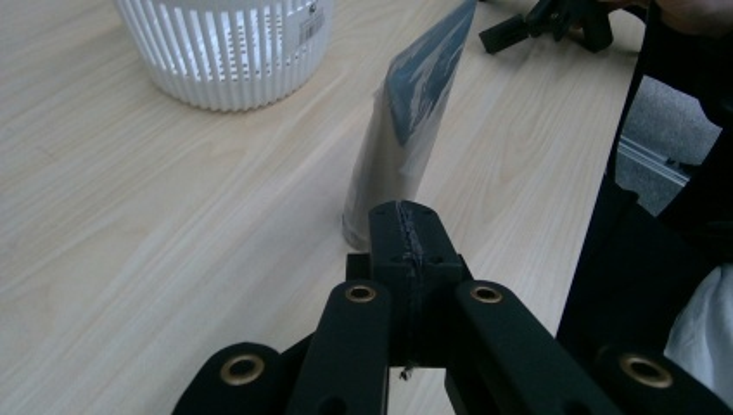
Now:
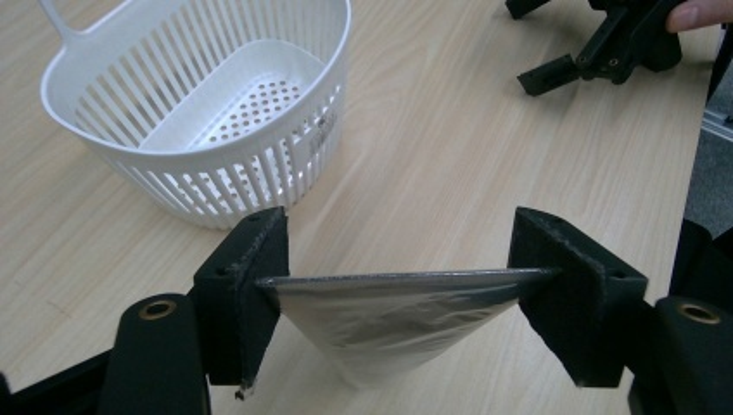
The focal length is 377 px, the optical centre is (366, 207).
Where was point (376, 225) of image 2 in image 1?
[349, 126]
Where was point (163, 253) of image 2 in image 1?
[153, 123]
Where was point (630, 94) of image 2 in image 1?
[572, 64]
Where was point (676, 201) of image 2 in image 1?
[605, 141]
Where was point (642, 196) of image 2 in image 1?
[577, 134]
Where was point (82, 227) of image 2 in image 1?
[78, 95]
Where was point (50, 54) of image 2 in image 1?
out of view
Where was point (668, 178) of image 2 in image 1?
[599, 125]
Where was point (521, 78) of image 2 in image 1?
[482, 35]
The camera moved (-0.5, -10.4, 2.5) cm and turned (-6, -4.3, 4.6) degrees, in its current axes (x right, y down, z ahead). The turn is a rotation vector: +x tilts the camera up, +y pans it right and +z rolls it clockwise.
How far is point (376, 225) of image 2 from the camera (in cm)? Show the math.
Match in image 1: (349, 126)
Lens distortion: small
With the camera's turn undone = (349, 126) rotated by (6, 4.3, -4.6) degrees = (369, 84)
Shift in y = 84 - 225 = -141 px
Pixels from centre = 84 - 207 = -123 px
Depth = (focal length * move down - pixels from centre * move ahead) / shift = (377 * (-10.4) - (-123) * 2.5) / (-141) = (-3920.8 - (-307.5)) / (-141) = -3613.3 / (-141) = 25.6 cm
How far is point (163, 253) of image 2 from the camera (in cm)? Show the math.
Match in image 1: (153, 123)
Lens distortion: small
With the camera's turn undone = (153, 123) rotated by (6, 4.3, -4.6) degrees = (176, 101)
Shift in y = 101 - 253 = -152 px
Pixels from centre = 101 - 207 = -106 px
Depth = (focal length * move down - pixels from centre * move ahead) / shift = (377 * (-10.4) - (-106) * 2.5) / (-152) = (-3920.8 - (-265)) / (-152) = -3655.8 / (-152) = 24.1 cm
